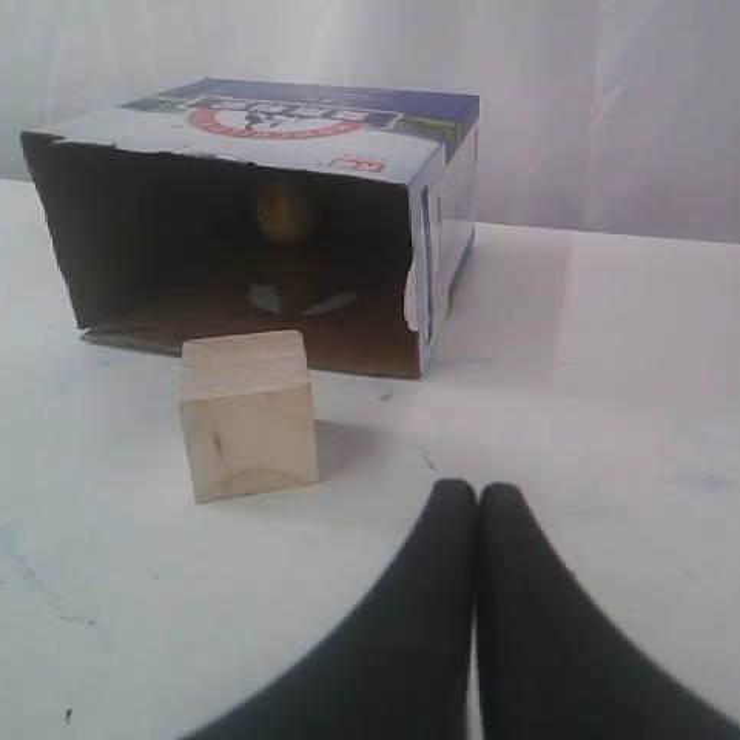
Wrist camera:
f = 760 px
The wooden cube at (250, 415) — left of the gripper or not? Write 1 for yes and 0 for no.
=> 1
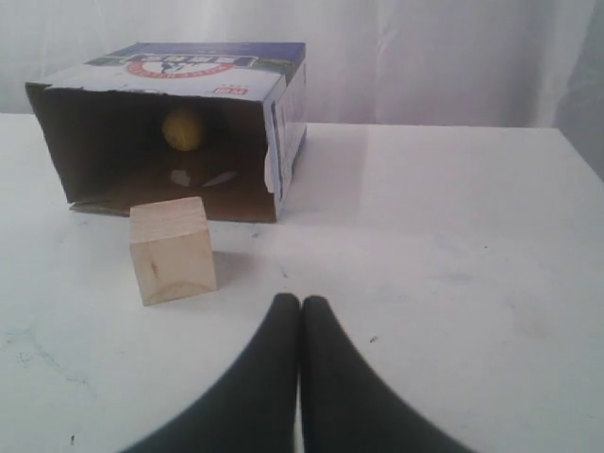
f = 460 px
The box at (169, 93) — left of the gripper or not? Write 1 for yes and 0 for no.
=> 1
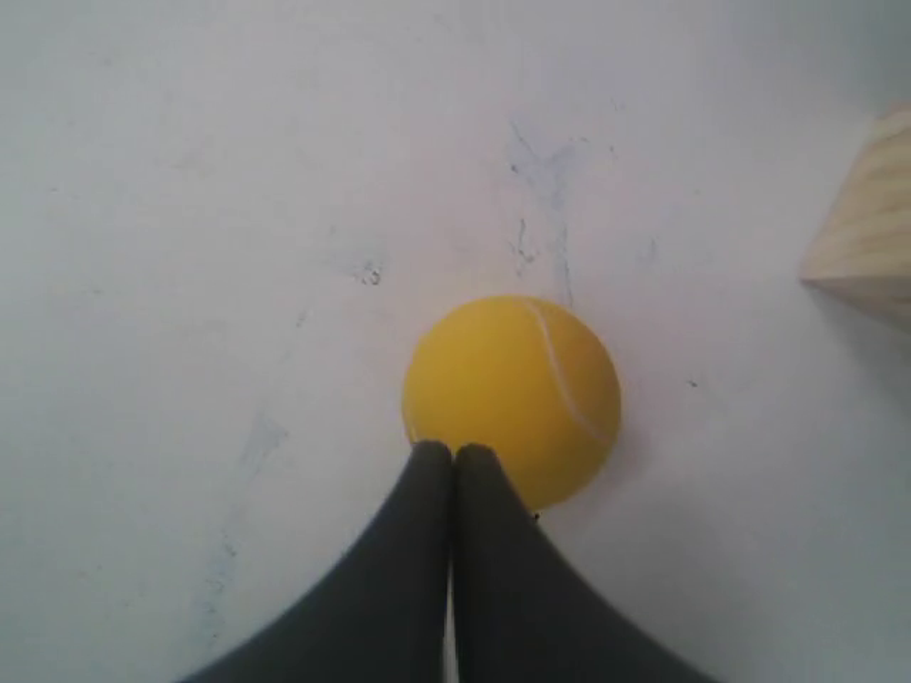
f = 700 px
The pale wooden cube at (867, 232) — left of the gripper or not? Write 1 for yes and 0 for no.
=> 0
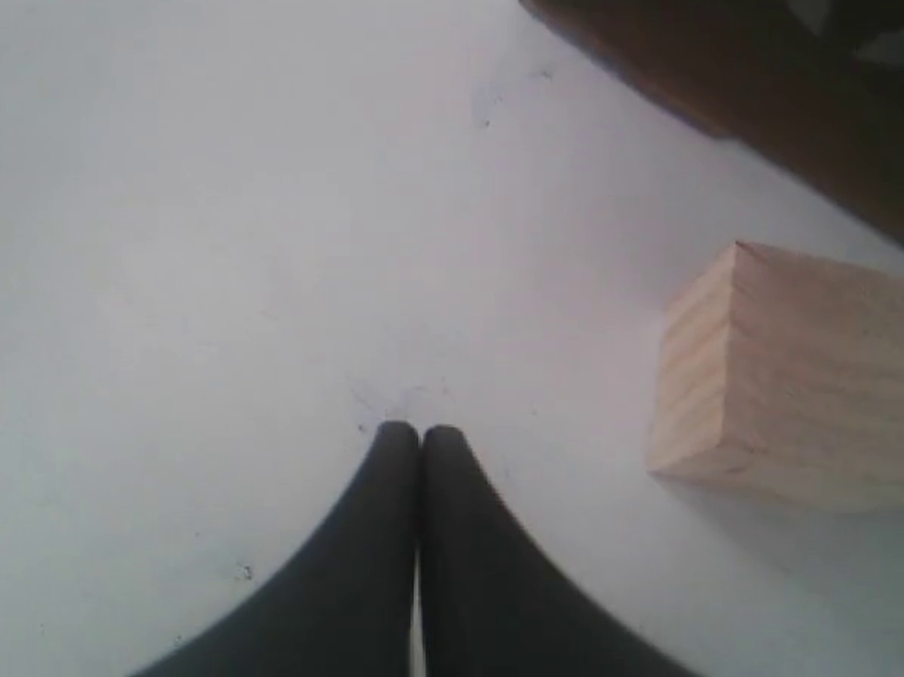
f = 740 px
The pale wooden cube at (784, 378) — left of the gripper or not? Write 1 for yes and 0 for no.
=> 0
